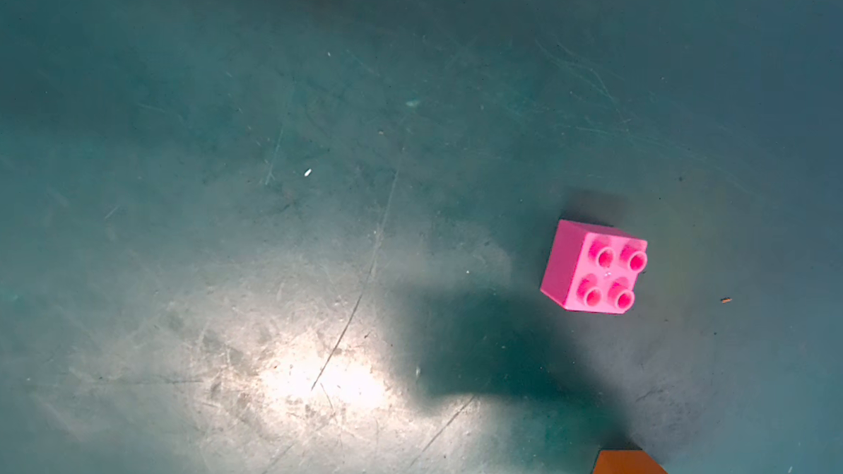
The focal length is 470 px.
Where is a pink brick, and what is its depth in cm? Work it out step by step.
Pixel: (594, 267)
Edges: (550, 257), (634, 281)
Span in pixels = sqrt((634 - 550)**2 + (281 - 257)**2) = 87 px
Physical span ~ 3.6 cm
Depth = focal length * physical span / span in pixels = 470 * 3.6 / 87 = 19.4 cm
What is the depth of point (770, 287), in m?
0.26
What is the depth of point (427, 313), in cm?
20.1
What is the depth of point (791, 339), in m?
0.27
